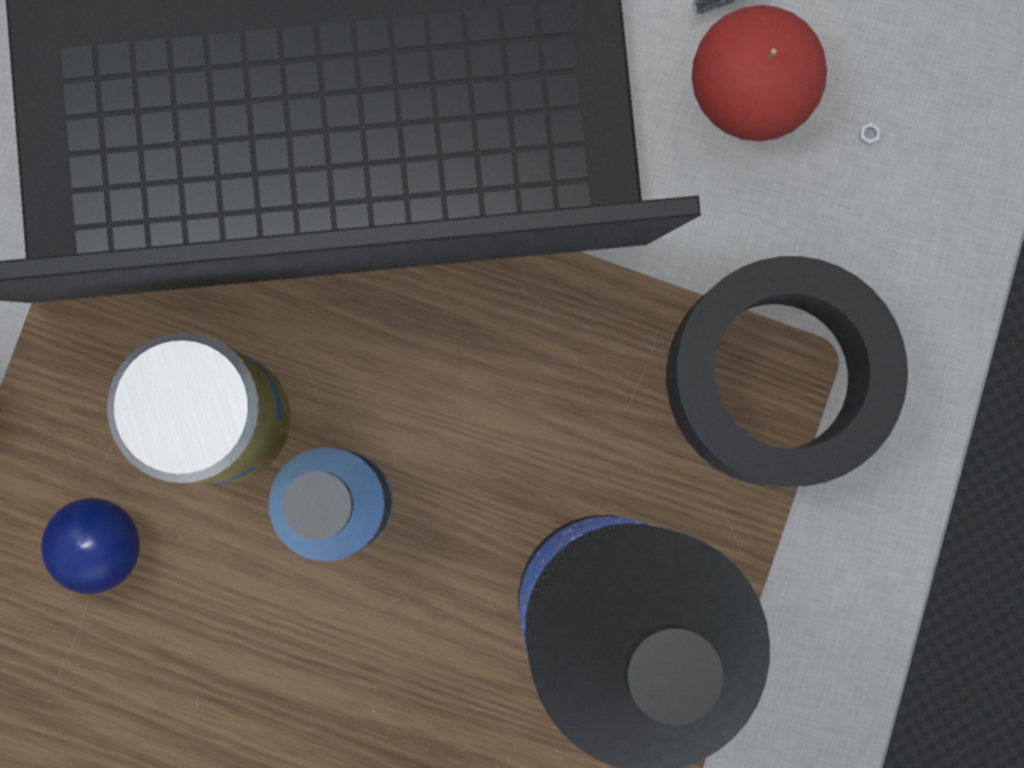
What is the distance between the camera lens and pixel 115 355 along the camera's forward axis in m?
0.803

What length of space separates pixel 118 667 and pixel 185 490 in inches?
3.77

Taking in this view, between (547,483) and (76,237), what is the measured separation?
0.890ft

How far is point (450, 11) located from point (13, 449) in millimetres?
318

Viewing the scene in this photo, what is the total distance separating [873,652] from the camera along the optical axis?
31.56 inches

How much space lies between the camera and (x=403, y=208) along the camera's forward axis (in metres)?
0.797

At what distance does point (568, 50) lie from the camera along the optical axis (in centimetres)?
80.4

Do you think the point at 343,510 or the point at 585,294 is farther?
the point at 585,294

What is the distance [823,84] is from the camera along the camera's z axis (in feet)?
2.541

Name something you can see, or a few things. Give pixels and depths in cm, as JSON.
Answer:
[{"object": "can", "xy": [197, 411], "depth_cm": 68.0}]

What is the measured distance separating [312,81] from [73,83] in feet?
0.402

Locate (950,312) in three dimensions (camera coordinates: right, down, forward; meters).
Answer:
(0.229, -0.037, 0.813)

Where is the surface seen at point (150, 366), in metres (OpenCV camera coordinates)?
(-0.158, -0.008, 0.681)

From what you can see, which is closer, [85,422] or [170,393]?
[170,393]

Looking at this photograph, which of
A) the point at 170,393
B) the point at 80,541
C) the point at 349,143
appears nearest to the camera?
the point at 170,393

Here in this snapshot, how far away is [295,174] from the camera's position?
0.798 m

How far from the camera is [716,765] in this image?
797 millimetres

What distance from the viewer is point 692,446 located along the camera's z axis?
80.1 centimetres
